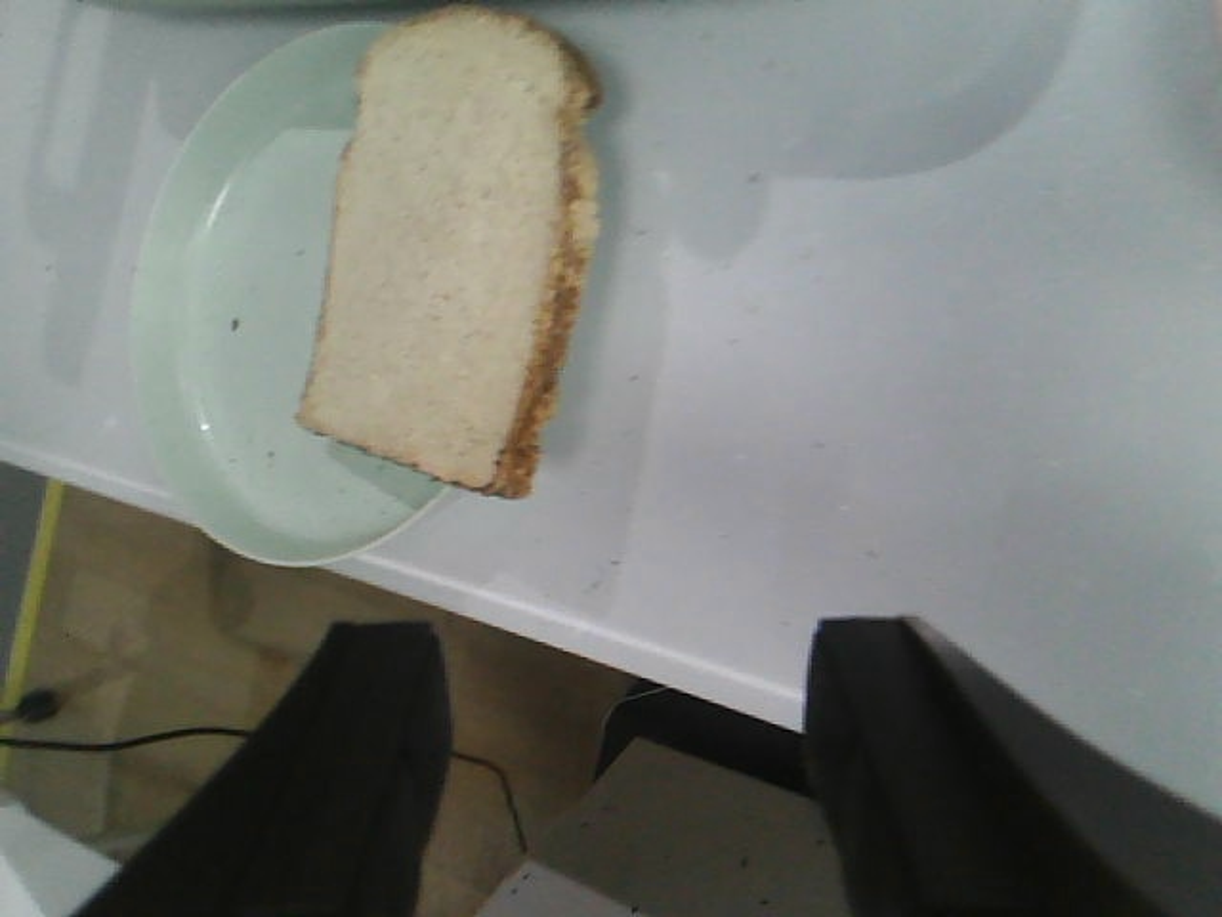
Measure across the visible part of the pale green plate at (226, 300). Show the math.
Real span ≈ 18.0 cm
Opposite edges: (242, 77), (307, 564)
Apparent span = √((307 − 242)² + (564 − 77)²) = 491 px
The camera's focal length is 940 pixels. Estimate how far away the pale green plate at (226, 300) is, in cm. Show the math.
Distance from the camera = focal length × real span / apparent span = 940 × 18.0 / 491 = 34.5 cm
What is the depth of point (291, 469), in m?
0.34
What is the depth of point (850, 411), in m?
0.24
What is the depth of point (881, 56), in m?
0.25
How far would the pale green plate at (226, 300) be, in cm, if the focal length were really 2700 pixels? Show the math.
Distance from the camera = focal length × real span / apparent span = 2700 × 18.0 / 491 = 99.0 cm
